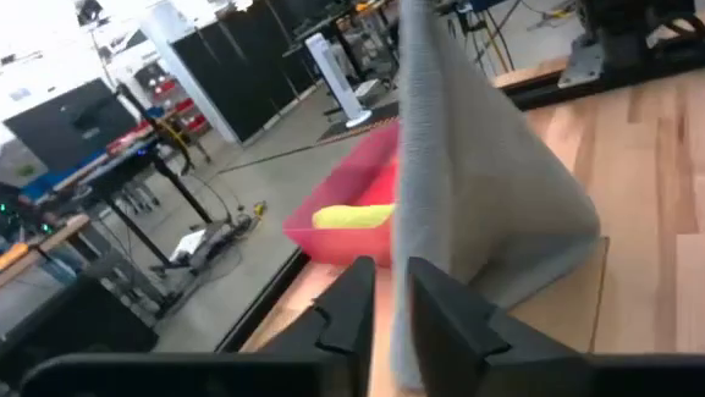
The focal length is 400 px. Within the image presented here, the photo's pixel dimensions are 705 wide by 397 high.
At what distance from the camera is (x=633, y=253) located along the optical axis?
310 mm

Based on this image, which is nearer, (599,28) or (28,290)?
(599,28)

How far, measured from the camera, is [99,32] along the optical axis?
4058 mm

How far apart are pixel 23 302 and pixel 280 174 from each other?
219.5 cm

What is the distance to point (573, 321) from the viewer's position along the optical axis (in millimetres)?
291

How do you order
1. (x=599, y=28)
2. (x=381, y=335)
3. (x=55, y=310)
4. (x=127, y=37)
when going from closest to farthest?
(x=381, y=335) < (x=599, y=28) < (x=55, y=310) < (x=127, y=37)

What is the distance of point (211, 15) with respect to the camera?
4.75m

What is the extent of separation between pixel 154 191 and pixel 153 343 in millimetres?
2617

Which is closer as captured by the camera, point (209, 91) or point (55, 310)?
point (55, 310)

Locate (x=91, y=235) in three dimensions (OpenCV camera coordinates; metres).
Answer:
(-1.827, 0.256, 2.745)

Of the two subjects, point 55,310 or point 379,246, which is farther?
point 55,310

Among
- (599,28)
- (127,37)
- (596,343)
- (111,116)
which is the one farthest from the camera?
(127,37)

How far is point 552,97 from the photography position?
55.5 centimetres

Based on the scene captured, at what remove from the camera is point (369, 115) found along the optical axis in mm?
3756

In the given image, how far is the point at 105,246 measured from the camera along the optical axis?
279.6 centimetres

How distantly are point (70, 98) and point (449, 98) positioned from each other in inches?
130.31

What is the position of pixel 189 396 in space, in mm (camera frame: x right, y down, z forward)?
(-15, 18, 35)

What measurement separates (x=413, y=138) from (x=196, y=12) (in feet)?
17.25

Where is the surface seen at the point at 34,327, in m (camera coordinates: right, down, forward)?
(-1.687, 0.688, 2.074)

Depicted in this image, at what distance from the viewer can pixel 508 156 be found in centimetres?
25.7

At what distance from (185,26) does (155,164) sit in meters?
2.31

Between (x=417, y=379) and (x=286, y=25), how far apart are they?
547.7 centimetres

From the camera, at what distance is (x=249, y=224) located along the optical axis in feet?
10.85
